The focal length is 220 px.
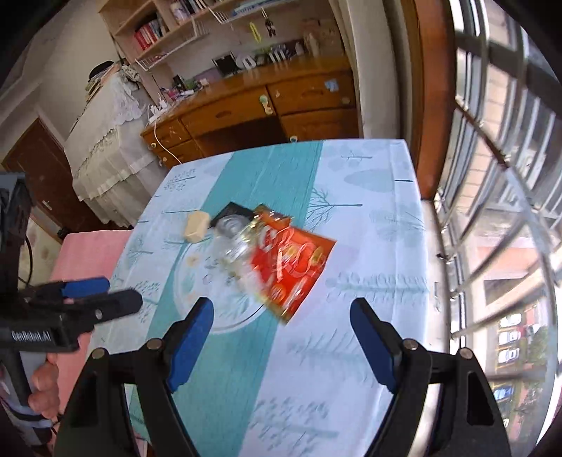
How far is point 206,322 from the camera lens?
101mm

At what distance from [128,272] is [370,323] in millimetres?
507

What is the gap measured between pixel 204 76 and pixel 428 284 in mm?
1501

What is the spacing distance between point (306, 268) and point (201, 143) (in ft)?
3.415

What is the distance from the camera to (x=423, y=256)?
233 mm

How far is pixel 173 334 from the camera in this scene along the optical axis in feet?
0.253

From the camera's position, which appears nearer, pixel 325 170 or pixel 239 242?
pixel 239 242

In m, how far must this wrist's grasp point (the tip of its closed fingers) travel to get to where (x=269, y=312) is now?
0.145

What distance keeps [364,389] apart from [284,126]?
0.930 metres

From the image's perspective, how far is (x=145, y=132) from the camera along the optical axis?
933mm

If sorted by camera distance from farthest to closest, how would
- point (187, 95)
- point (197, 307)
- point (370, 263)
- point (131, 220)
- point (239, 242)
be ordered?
1. point (131, 220)
2. point (187, 95)
3. point (239, 242)
4. point (370, 263)
5. point (197, 307)

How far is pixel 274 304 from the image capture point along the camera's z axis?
0.262 meters

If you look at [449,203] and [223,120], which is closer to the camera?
[449,203]

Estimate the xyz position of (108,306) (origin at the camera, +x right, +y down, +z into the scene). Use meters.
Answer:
(-0.108, 0.040, 0.097)

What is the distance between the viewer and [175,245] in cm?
38.6

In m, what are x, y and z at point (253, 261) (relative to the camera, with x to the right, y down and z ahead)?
(-0.037, 0.026, 0.283)

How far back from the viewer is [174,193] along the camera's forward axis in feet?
1.631

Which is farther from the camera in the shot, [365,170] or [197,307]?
[365,170]

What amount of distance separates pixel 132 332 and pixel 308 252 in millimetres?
357

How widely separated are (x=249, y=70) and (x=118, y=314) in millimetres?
1275

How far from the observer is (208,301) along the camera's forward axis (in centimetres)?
10.8

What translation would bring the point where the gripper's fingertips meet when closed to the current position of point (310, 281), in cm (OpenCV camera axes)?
(3.3, 1.0, 12.0)

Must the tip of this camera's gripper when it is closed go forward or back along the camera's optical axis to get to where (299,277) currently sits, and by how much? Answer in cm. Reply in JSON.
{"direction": "forward", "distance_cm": 12.6}

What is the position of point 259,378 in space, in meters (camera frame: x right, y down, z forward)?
(-0.027, 0.164, 0.220)

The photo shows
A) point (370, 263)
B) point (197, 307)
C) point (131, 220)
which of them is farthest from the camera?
point (131, 220)

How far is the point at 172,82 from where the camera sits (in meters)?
1.002

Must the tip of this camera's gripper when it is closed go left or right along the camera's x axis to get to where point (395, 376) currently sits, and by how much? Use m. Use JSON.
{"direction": "right", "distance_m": 0.041}
